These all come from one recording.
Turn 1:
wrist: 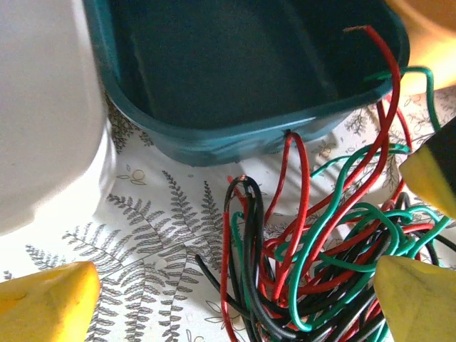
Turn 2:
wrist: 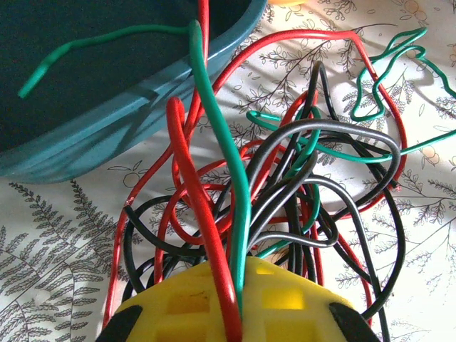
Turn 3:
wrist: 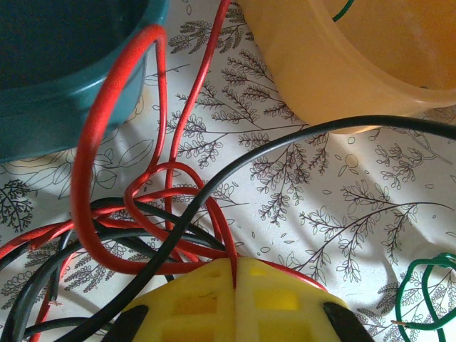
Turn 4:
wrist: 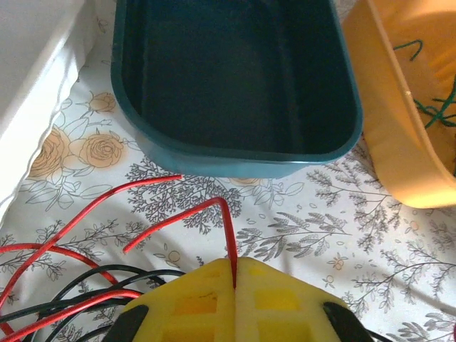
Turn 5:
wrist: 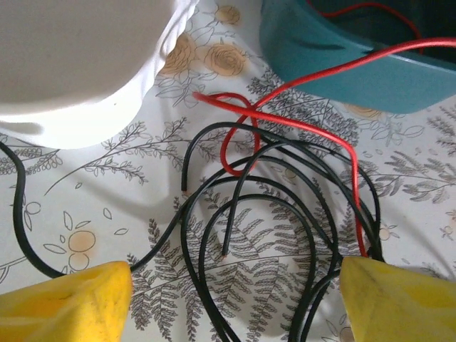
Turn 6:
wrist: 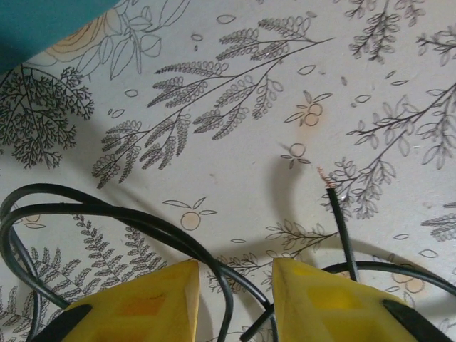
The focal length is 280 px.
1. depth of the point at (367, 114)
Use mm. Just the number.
104
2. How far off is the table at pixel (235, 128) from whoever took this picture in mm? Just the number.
110
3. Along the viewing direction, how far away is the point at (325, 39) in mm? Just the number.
103
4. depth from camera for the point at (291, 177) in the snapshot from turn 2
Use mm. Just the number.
104
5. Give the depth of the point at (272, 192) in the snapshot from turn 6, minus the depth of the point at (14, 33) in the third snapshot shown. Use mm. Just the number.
-25
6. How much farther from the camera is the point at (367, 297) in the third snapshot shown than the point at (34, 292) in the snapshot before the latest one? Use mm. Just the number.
76
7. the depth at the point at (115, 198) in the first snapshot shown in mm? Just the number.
173
